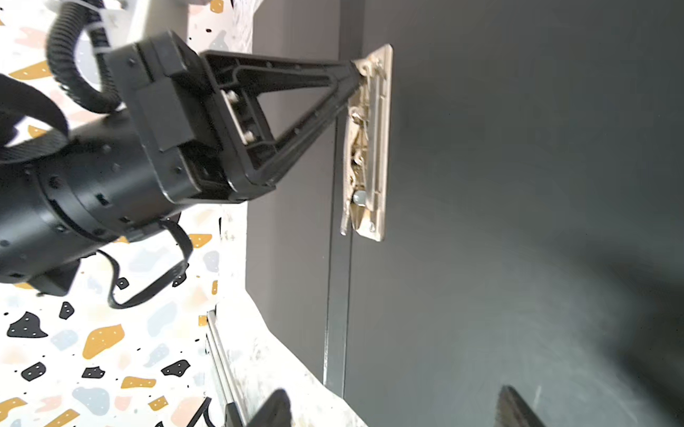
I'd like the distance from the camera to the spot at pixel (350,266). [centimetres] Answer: 22.4 cm.
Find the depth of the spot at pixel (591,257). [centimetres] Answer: 9.5 cm.
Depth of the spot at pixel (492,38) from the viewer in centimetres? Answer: 12.3 cm.
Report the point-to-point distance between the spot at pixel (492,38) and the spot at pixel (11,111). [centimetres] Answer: 19.8 cm.
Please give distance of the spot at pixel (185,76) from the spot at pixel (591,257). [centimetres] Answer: 16.8 cm.
